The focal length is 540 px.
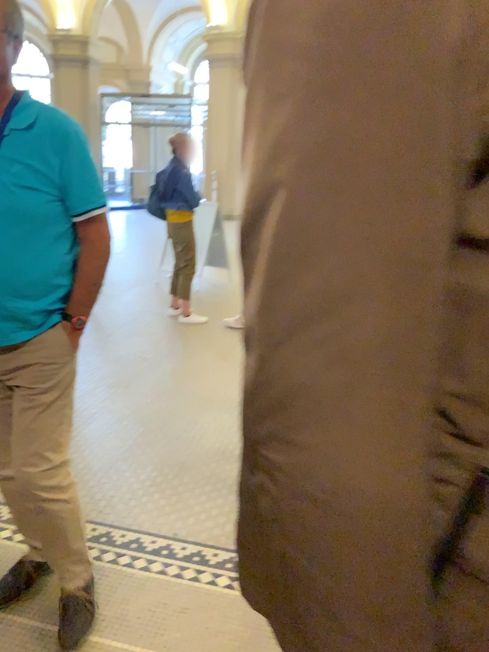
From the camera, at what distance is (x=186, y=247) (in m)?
4.92

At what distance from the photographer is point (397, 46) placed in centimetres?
32

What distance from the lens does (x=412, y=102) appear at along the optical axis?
327mm

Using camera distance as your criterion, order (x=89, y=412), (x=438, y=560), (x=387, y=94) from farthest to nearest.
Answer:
1. (x=89, y=412)
2. (x=438, y=560)
3. (x=387, y=94)

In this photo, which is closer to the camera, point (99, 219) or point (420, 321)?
point (420, 321)

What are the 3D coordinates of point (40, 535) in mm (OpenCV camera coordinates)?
(-715, 736, 1896)

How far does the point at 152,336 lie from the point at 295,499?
13.8 ft

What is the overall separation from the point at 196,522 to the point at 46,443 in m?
0.88

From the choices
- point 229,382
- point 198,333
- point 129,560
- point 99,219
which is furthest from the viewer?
point 198,333

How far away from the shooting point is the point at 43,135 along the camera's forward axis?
140 centimetres

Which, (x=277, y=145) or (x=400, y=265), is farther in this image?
(x=277, y=145)

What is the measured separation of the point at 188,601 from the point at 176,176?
359 cm

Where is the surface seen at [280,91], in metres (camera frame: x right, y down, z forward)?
(0.02, -0.15, 0.36)

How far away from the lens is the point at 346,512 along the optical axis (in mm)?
377

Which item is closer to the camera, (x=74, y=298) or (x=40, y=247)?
(x=40, y=247)

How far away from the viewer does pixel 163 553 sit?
2020 mm

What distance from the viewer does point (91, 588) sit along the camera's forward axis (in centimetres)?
177

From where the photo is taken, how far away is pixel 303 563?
398 millimetres

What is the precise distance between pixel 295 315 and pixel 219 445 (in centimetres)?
252

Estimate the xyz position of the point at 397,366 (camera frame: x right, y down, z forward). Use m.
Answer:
(0.10, 0.03, 0.35)

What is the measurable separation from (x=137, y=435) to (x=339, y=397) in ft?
8.69

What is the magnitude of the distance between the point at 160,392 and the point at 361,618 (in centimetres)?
312

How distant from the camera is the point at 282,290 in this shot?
38 cm
